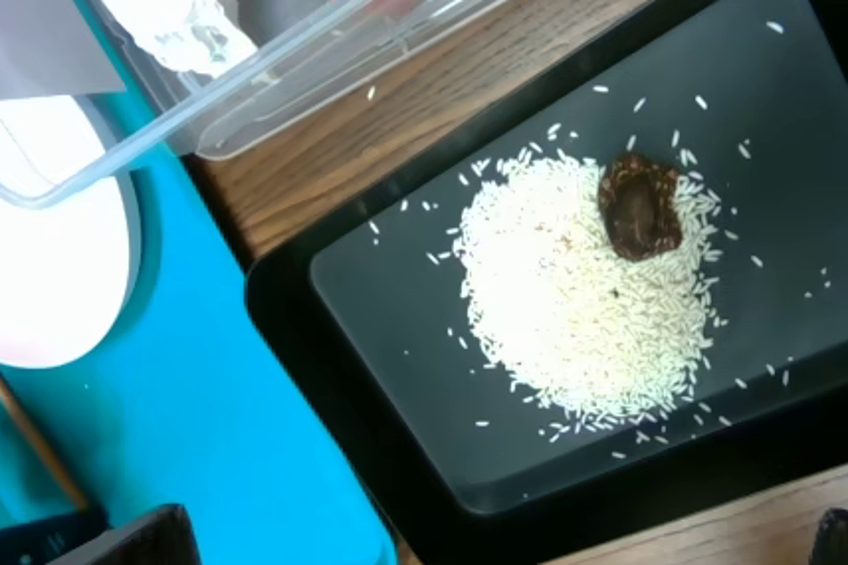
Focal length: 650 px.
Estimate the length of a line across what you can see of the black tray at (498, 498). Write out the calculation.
Physical span ≈ 19.3 cm
Edge pixels: (534, 82), (716, 502)
Span in the image = √((716 − 534)² + (502 − 82)²) = 458 px
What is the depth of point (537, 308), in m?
0.296
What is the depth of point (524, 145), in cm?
27.3
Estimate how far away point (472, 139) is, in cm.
27.6
